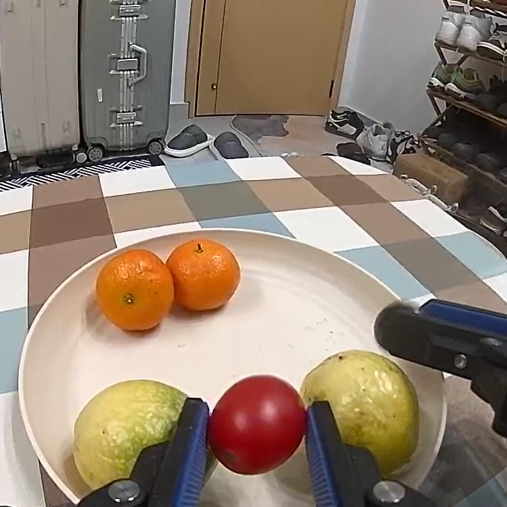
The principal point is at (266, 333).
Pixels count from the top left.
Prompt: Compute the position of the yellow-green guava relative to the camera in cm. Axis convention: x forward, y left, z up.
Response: (14.9, 5.1, -4.8)

